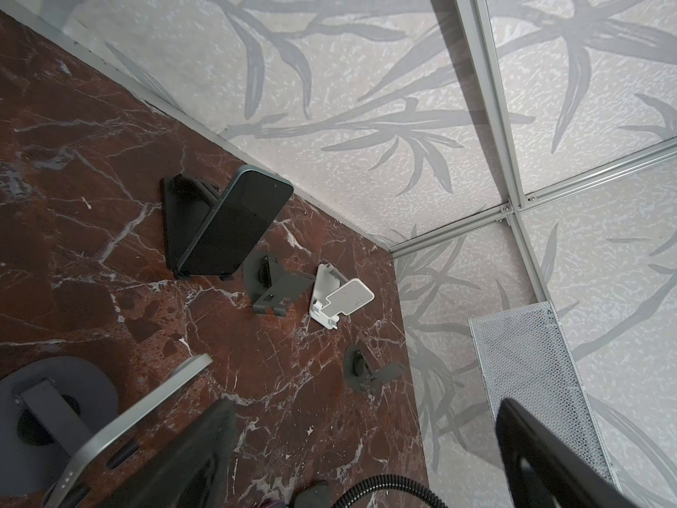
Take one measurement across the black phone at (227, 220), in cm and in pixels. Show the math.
Real size ≈ 12.9 cm
Edge pixels: (165, 225), (274, 218)
Size in the image = √((274 − 165)² + (225 − 218)²) = 109 px
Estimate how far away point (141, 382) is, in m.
0.278
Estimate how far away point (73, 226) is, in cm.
26.9
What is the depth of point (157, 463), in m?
0.066
